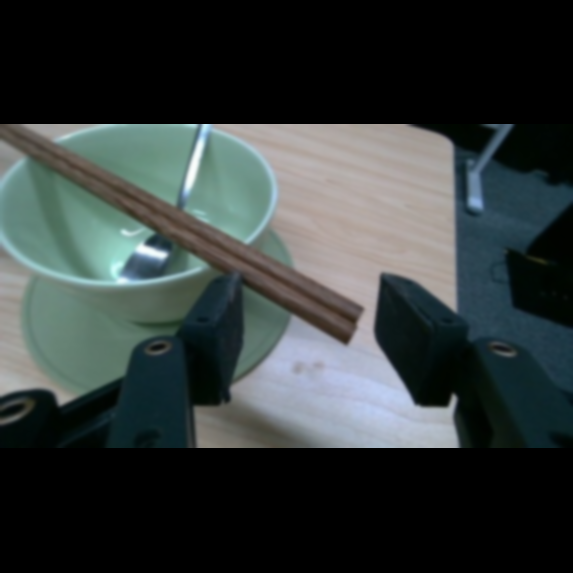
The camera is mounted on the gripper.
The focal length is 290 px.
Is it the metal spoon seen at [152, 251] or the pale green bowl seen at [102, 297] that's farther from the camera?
metal spoon
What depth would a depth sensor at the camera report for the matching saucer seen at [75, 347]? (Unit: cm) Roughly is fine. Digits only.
15
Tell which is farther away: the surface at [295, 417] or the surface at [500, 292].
surface at [500, 292]
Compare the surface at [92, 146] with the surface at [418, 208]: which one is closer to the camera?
surface at [92, 146]
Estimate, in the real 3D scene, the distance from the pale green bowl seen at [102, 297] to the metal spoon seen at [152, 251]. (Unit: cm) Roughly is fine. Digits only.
6
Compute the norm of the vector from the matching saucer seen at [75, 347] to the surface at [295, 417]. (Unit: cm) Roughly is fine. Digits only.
12
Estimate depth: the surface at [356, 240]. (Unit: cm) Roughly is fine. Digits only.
23
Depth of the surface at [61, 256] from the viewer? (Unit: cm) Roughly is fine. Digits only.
14
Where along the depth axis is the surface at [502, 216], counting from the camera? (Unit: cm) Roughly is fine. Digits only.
137
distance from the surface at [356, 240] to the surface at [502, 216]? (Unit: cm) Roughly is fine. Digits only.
152
